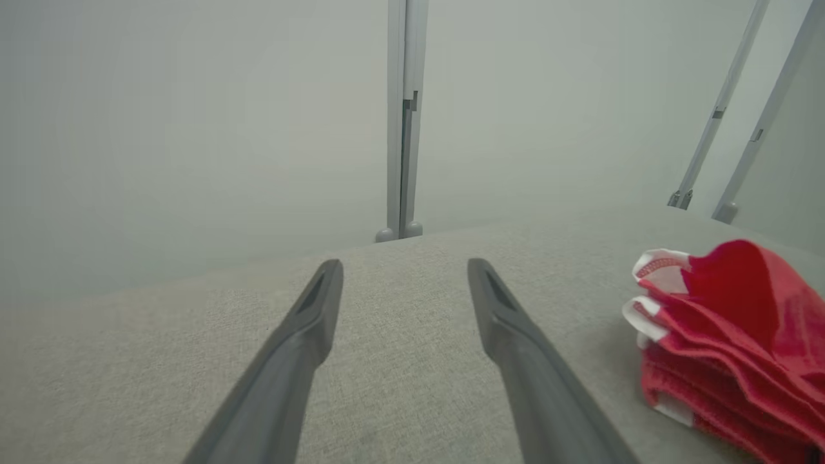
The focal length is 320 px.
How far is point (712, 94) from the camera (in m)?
0.88
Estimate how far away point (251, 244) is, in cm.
57.2
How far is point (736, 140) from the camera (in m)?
0.90
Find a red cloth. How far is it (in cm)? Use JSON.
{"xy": [735, 361], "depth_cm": 13.5}
